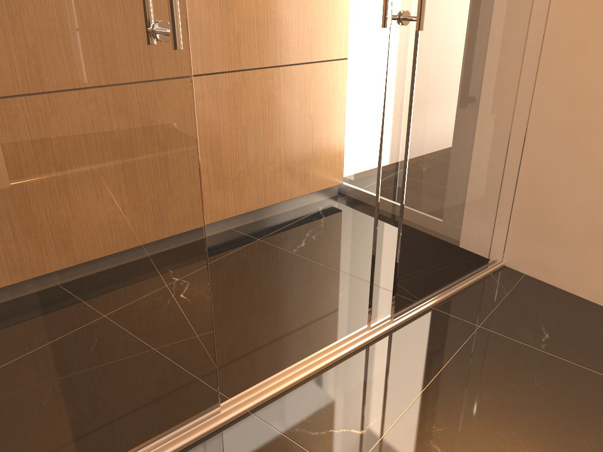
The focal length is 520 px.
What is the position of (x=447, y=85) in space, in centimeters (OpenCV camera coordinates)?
(55, -53, 196)

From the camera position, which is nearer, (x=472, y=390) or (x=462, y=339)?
(x=472, y=390)

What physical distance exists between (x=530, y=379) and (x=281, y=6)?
2197 millimetres

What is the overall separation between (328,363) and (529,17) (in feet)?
5.38

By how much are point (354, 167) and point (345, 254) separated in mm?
888

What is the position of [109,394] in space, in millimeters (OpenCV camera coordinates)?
(-542, 474, 1473)

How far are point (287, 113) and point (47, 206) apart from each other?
2.06m

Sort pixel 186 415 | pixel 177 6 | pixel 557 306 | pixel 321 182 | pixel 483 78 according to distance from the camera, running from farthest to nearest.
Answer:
pixel 321 182, pixel 557 306, pixel 483 78, pixel 186 415, pixel 177 6

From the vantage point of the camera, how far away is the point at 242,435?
1.72 m

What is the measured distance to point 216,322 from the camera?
2298 mm

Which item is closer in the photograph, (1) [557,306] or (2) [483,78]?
(2) [483,78]

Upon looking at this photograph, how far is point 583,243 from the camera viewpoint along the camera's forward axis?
2411mm

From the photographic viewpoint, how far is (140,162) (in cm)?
131

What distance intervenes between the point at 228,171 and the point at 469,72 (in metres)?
1.45

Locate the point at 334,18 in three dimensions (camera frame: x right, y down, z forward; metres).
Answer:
(0.20, -1.23, 3.09)

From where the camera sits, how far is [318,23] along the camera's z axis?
303cm

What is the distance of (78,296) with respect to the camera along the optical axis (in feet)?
4.32

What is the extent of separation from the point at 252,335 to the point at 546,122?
1638mm

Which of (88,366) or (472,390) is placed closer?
(88,366)

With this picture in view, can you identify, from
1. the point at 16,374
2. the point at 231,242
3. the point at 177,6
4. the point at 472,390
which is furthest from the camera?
the point at 231,242

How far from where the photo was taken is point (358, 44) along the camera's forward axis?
3239mm

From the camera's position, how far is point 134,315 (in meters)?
1.44

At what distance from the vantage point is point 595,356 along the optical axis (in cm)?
209
